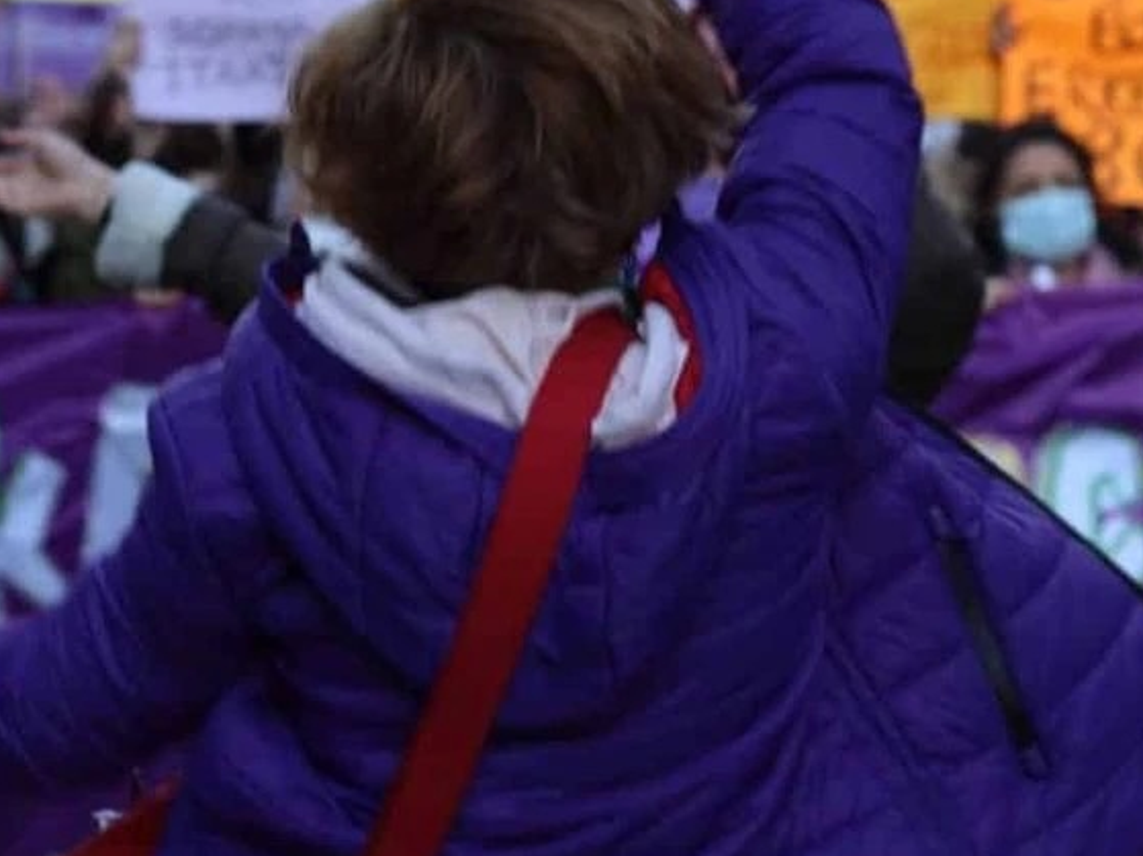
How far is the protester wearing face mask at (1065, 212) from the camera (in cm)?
677.3
